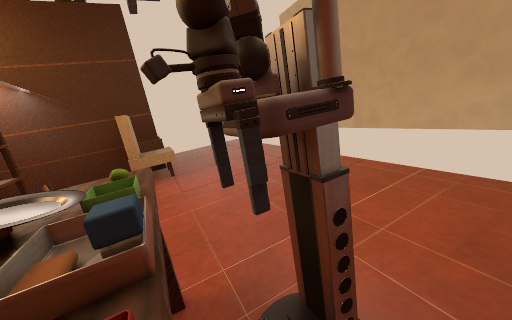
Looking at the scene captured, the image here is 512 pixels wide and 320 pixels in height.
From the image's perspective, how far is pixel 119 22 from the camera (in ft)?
12.85

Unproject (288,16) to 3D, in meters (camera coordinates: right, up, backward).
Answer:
(1.015, 4.480, -6.551)

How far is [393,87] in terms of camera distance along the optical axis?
14.484ft

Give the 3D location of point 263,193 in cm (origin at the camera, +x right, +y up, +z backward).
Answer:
(1.0, -4.5, -28.1)

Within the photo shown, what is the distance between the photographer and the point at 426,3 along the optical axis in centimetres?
360.5

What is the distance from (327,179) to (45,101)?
499.4 cm

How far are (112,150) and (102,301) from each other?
4728 mm

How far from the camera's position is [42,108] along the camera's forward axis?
3.61 meters

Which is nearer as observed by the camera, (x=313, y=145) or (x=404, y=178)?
(x=313, y=145)

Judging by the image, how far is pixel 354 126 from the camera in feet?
18.02

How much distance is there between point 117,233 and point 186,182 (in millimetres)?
3217

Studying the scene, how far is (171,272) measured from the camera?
1066 mm

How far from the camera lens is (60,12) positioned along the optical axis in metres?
3.54

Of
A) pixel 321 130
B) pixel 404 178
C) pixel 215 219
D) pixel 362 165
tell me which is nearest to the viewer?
pixel 321 130

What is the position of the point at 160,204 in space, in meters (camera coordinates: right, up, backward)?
(-1.198, -0.558, -2.633)

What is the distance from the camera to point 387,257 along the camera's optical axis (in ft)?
4.05

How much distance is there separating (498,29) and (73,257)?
502.0 cm

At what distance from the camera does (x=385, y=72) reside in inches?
176.24

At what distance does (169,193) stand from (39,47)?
132.76 inches

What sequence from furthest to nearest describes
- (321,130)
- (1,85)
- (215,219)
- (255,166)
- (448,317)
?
(1,85), (215,219), (448,317), (321,130), (255,166)

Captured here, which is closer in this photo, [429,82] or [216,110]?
[216,110]

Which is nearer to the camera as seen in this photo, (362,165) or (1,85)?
(362,165)

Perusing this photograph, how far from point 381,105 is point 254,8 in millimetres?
5196
